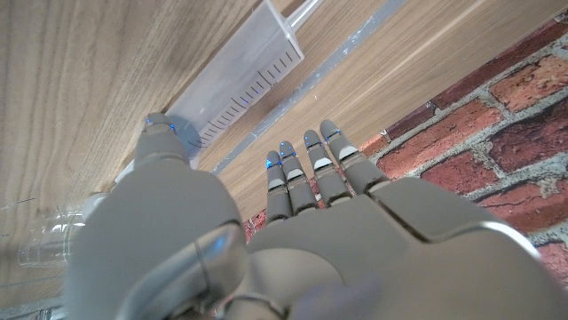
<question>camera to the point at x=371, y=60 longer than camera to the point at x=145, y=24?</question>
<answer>yes</answer>
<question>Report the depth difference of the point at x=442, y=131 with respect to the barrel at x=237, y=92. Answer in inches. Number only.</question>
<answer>7.7</answer>
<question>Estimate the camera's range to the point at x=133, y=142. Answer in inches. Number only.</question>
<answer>9.0</answer>
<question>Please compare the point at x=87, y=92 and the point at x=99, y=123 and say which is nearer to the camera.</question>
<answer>point at x=87, y=92</answer>
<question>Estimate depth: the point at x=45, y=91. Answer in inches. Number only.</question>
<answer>6.2</answer>
